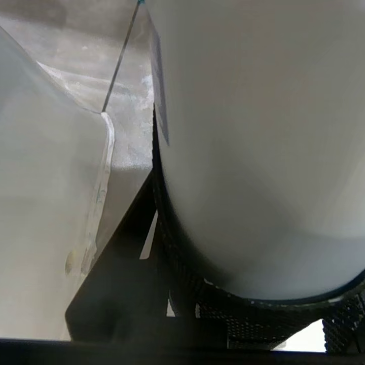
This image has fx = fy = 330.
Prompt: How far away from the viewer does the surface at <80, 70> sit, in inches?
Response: Maybe 13.3 in.

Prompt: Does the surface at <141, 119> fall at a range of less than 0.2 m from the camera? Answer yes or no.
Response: no

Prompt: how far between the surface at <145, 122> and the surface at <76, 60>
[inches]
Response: Just about 3.8 in.

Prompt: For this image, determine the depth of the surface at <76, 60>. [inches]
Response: About 13.4 in.

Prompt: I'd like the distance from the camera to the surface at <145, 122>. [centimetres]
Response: Around 32.5 cm.

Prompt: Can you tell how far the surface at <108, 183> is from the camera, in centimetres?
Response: About 29.7 cm.

